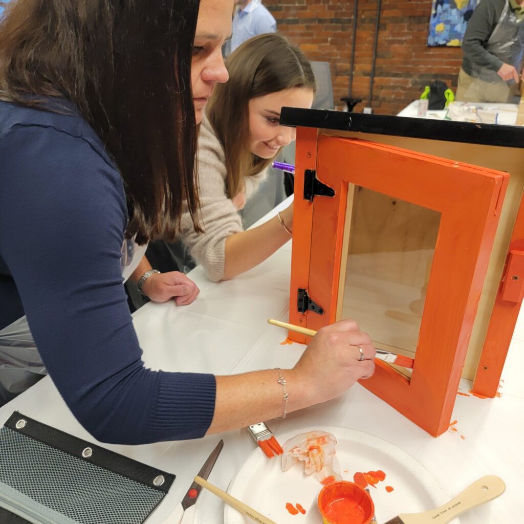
Please report the distance between the lens and the young woman with long brown hair located at (x=244, y=152). Answer in centimetres. Number only. 126.0
Please report the distance between the lens and the orange painted wooden frame located at (x=449, y=266). Answer in centimetres. Number only. 70.6
Please report the distance between the lens and the silver beaded bracelet located at (x=285, y=391). Answer in centimetres. Number only. 73.5
Please report the distance between the lens and the wide flat paintbrush located at (x=378, y=355). Answer in centimetres. Number only. 82.1
